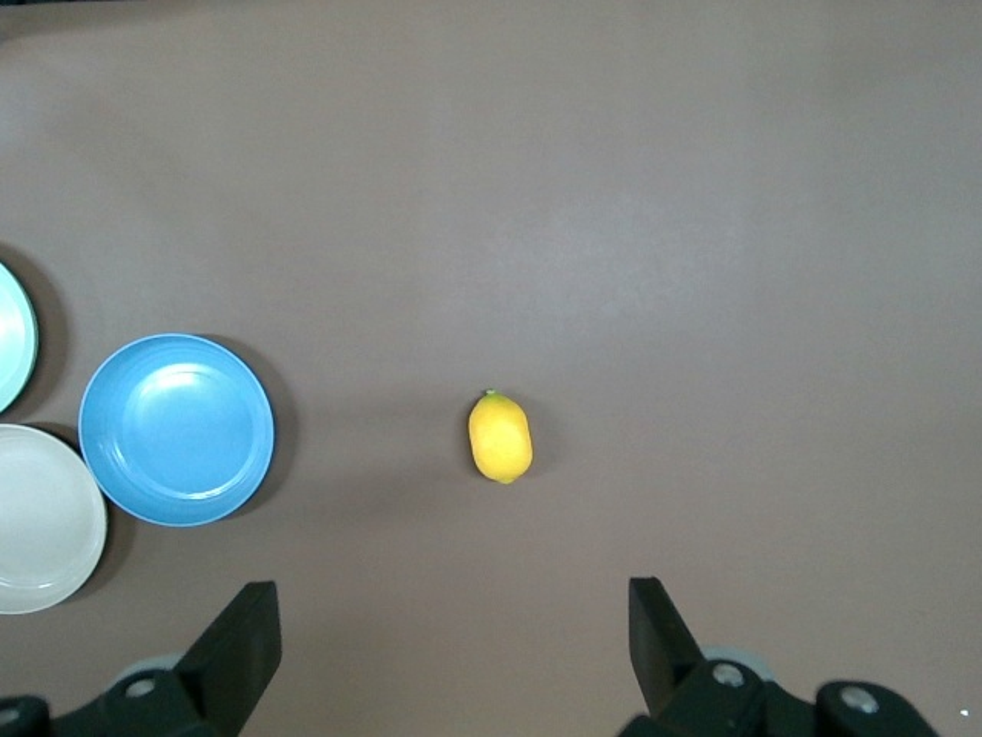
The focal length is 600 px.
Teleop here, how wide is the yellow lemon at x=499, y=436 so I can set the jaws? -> 61 mm wide.
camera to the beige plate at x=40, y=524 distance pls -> Depth: 620 mm.
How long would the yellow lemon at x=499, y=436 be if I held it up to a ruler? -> Roughly 93 mm at its longest.
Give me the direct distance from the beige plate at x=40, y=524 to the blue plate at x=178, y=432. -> It comes to 179 mm.
